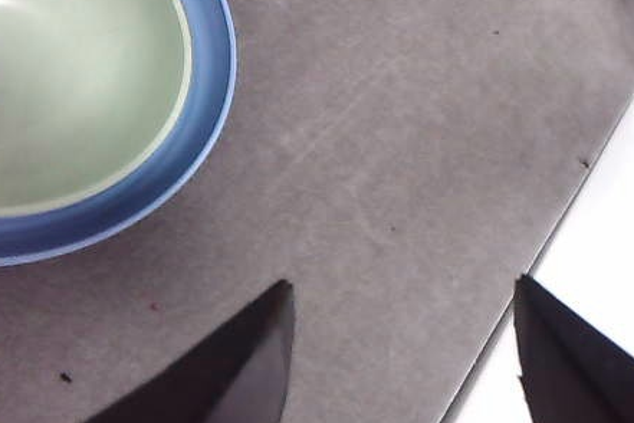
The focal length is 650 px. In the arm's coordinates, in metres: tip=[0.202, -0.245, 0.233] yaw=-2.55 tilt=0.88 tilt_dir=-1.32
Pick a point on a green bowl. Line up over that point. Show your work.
Green bowl: pixel (51, 39)
Going straight down, the gripper lands at: (236, 392)
Error right in the image ≈ -0.105 m
Error up in the image ≈ 0.148 m
Image right, in the arm's axes = (cos(yaw), sin(yaw)) = (cos(-2.55), sin(-2.55)) = (-0.830, -0.558)
Image up, in the arm's axes = (-sin(yaw), cos(yaw)) = (0.558, -0.830)
Move = error right × image right + error up × image up = -0.105 × (-0.830, -0.558) + 0.148 × (0.558, -0.830) = (0.170, -0.064) m
Target = tip + move = (0.202, -0.245) + (0.170, -0.064) = (0.372, -0.309) m
Length of the move = √(0.170² + (-0.064)²) = 0.182 m
Already lined up (within 0.02 m)? 0.182 ≥ 0.02, so no
